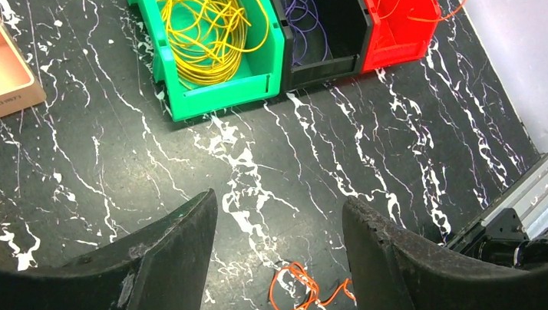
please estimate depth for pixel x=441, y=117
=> 50.7 centimetres.
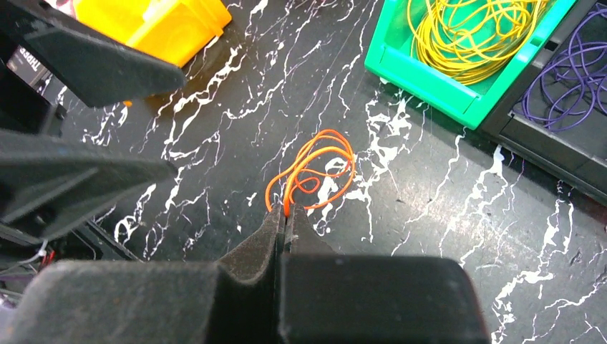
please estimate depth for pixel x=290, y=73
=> 35.9 centimetres.
